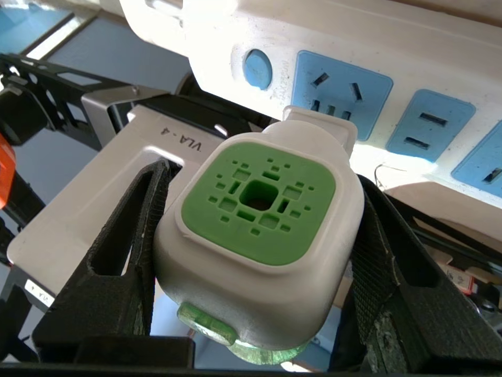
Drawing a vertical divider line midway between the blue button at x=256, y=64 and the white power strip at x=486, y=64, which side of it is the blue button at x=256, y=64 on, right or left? left
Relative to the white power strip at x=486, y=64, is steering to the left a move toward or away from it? away from
